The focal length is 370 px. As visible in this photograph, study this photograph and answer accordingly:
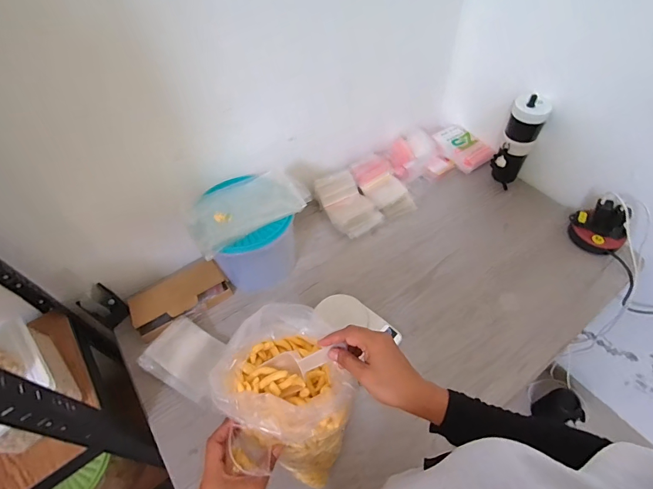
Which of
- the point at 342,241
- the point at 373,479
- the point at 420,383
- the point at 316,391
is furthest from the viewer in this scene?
the point at 342,241

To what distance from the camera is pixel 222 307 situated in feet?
2.792

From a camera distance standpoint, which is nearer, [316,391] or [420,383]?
[420,383]

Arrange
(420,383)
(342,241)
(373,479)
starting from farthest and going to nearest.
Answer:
(342,241), (373,479), (420,383)

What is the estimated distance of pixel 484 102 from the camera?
1.069 meters

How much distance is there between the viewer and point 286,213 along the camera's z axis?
75.9 cm

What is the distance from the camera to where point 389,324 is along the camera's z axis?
78.6cm

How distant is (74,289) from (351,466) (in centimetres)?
64.6

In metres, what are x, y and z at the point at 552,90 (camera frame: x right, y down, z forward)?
(0.567, -0.387, 0.890)

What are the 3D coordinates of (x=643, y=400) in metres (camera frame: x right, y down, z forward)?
(1.011, 0.498, 1.115)

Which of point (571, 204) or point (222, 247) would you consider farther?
point (571, 204)

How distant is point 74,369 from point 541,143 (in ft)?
3.920

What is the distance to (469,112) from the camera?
1.123m

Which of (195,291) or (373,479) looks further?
(195,291)

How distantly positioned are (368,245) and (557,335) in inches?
18.02

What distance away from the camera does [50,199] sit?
2.196 ft

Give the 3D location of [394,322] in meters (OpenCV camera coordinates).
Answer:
(0.149, 0.170, 0.787)

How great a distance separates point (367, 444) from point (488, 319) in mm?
361

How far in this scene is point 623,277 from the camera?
0.848 meters

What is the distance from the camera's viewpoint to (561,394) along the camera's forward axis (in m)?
1.196

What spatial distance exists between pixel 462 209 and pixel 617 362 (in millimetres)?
745

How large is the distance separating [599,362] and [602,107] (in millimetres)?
856

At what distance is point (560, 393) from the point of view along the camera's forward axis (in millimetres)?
1200
